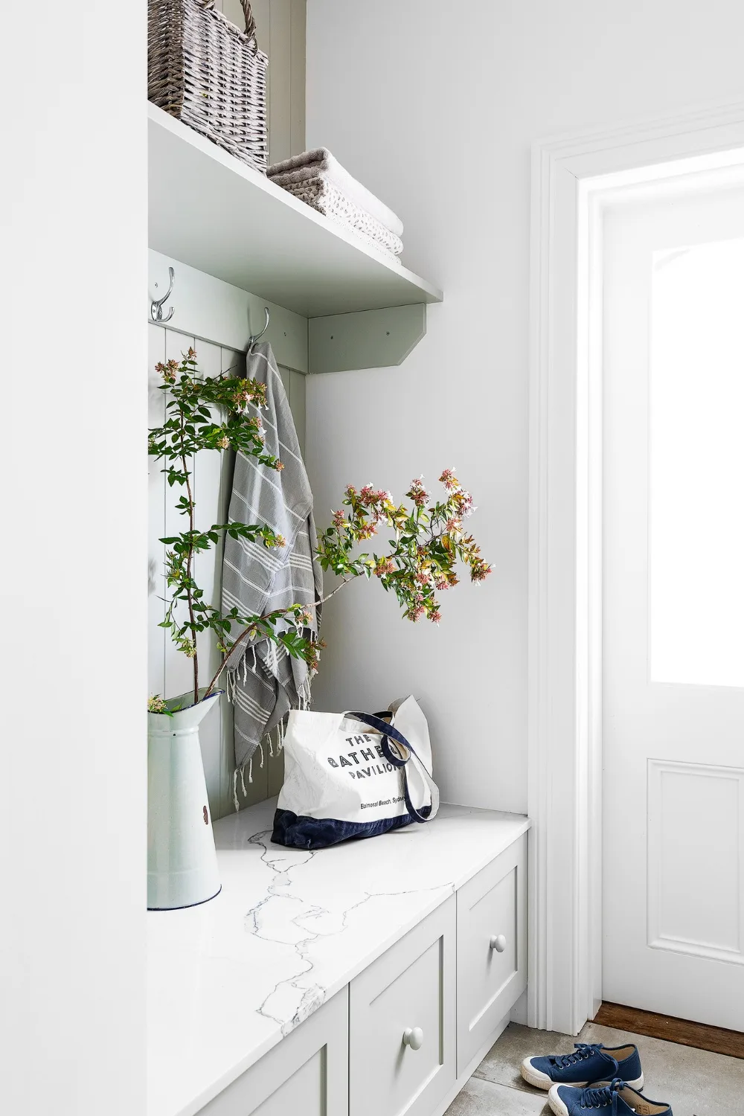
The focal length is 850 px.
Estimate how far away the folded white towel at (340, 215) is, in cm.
163.9
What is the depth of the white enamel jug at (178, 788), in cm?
139.2
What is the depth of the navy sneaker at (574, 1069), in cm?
164.4
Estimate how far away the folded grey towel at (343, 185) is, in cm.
157.4
